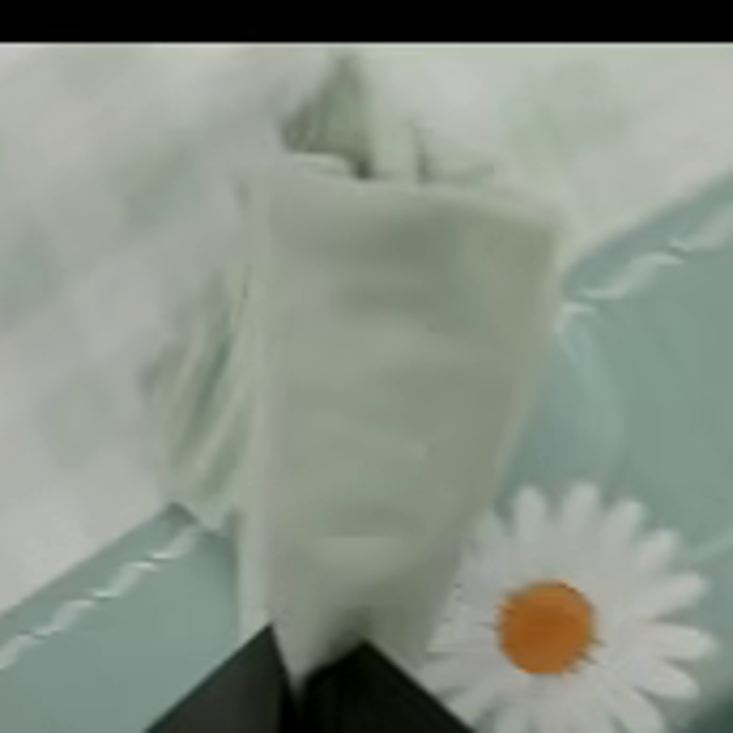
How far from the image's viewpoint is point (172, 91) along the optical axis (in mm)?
465

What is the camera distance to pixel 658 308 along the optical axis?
39.6cm

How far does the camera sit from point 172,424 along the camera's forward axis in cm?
44.7

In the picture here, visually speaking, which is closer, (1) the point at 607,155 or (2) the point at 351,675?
(2) the point at 351,675

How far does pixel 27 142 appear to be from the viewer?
48.1 centimetres

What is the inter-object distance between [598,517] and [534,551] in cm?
2.8

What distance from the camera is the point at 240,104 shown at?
17.96 inches

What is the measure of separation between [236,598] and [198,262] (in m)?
0.155

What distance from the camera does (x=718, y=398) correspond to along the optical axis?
15.13 inches

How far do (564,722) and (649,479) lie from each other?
0.101 m

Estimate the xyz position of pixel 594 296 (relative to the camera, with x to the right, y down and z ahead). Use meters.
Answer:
(0.091, -0.028, 0.403)

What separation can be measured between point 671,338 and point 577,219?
61 millimetres

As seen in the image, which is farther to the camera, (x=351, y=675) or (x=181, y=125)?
(x=181, y=125)

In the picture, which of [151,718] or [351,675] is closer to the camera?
[351,675]

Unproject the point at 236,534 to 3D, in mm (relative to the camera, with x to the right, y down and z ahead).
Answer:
(-58, 75, 431)

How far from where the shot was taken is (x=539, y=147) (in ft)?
1.369

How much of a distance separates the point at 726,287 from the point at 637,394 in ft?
0.169

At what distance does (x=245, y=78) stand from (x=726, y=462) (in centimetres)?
26.6

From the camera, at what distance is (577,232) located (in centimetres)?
40.9

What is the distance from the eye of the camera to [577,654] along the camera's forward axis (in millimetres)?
382

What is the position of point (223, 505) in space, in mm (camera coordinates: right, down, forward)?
(-64, 62, 435)
